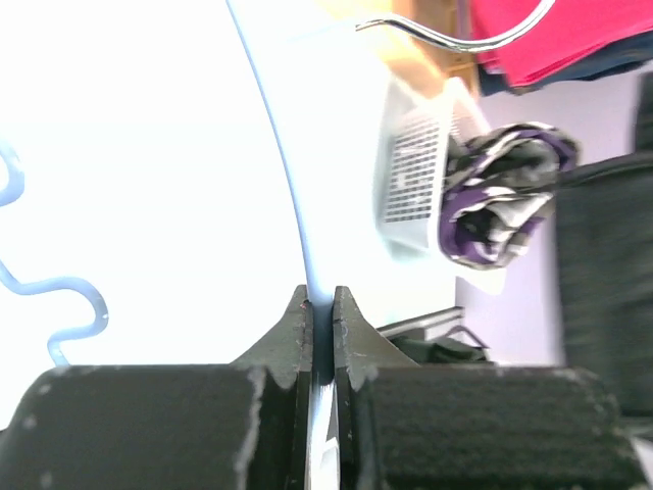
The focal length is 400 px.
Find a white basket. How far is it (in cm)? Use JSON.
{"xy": [418, 162], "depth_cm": 55.9}
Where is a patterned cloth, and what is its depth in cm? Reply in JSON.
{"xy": [497, 196], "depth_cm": 52.4}
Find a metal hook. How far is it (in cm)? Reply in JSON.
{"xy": [14, 188], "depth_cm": 24.7}
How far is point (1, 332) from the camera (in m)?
0.243
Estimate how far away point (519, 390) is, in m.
0.033
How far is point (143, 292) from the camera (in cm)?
31.5
